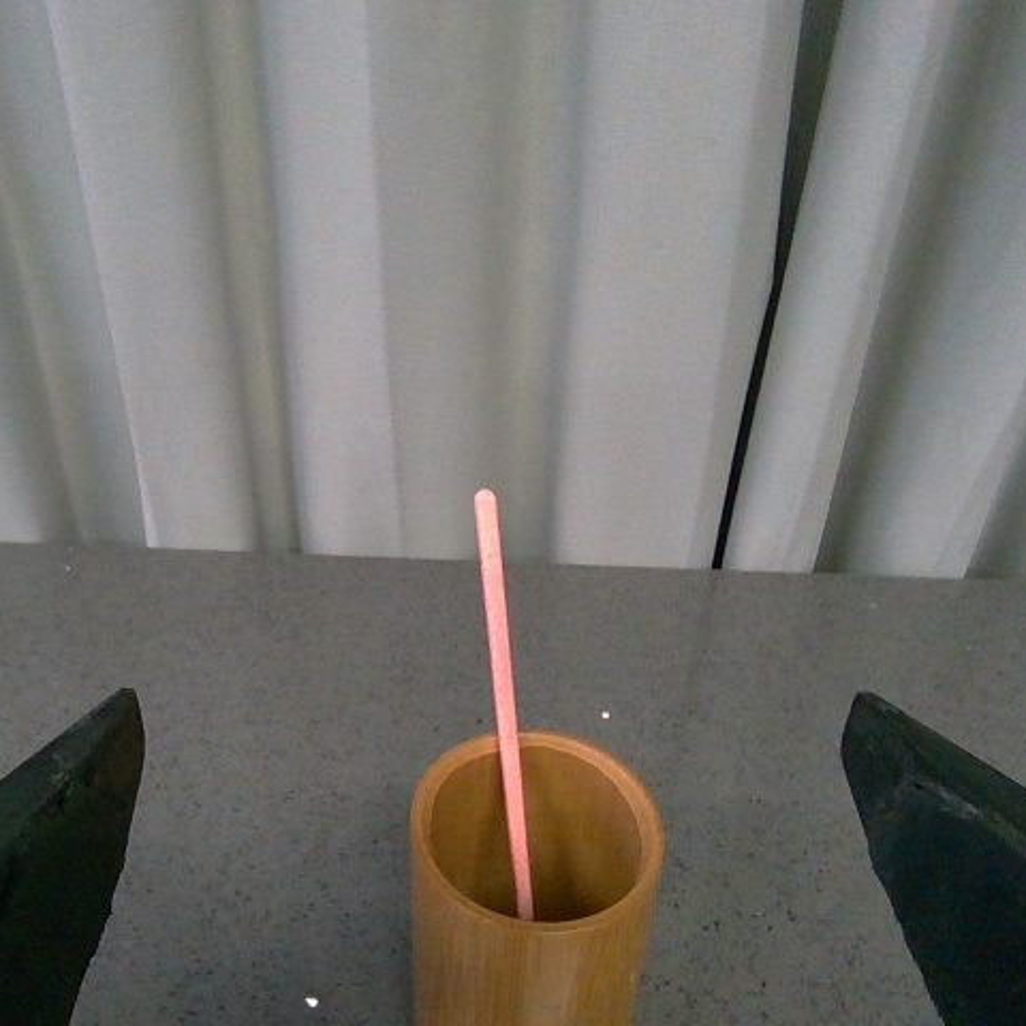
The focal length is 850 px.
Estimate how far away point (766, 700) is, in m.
0.52
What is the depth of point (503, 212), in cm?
52.8
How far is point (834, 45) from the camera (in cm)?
48.4
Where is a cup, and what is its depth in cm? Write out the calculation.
Position in the image: (494, 967)
Edges: (413, 878), (659, 878)
Span in the image = 659 - 413 = 246 px
Actual span ≈ 7.5 cm
Distance from the camera = focal length * actual span / span in the image = 850 * 7.5 / 246 = 25.9 cm
